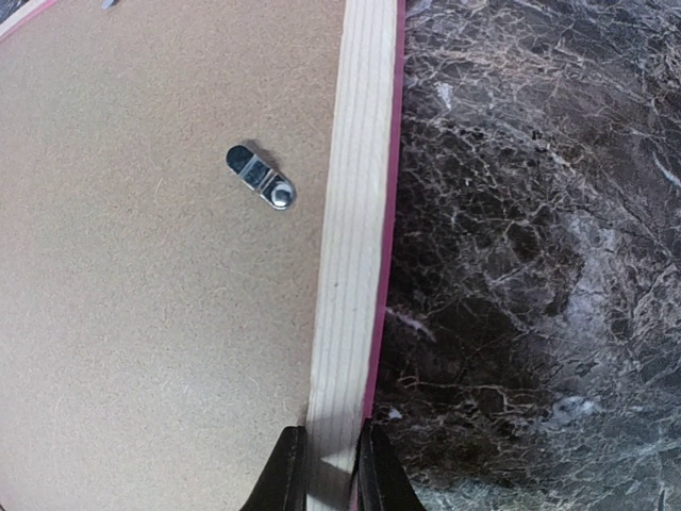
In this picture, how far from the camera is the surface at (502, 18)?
Around 89 mm
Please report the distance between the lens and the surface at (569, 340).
Around 87 mm
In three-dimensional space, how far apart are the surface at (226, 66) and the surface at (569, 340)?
Around 134 mm
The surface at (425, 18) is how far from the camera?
Around 96 mm
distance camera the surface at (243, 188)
Around 103 mm
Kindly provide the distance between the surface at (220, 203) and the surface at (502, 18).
Around 106 mm
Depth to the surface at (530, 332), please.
Around 90 mm
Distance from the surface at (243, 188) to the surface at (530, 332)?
Around 92 mm
